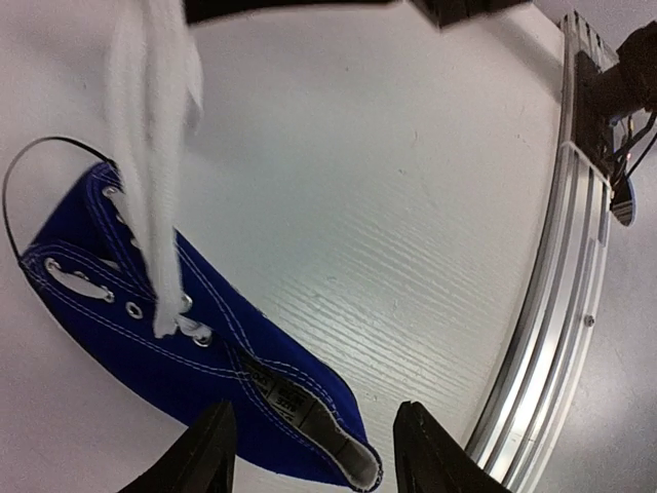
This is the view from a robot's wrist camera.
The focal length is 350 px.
**What's the along-axis gap between the gripper tips and the blue shoe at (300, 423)? Report lengths in cm. Use a full sentence.**
The axial distance from the jaws to the blue shoe is 3 cm.

**In the wrist-mounted camera's picture, how far above or below the tool's aim does the blue shoe appear? Report lengths in cm. Use a full sentence.**
Relative to where the jaws point in the wrist view, the blue shoe is 5 cm down.

**How far should you strafe to line up with the blue shoe? Report lengths in cm. Use a full sentence.**
To be in line with the blue shoe, the fingertips should slide 1 cm left.

